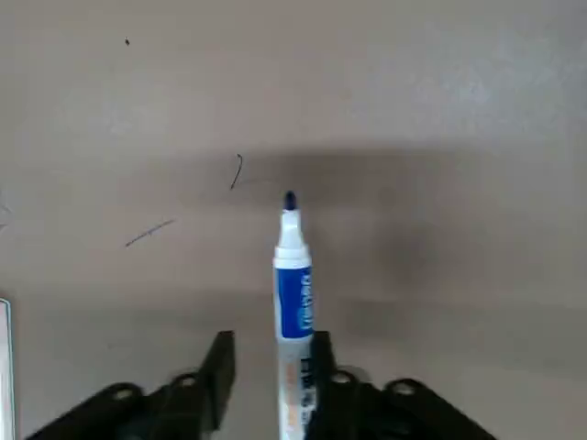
whats the distance gripper tips -> the marker at (x=293, y=293)
Something like 3.9 centimeters.
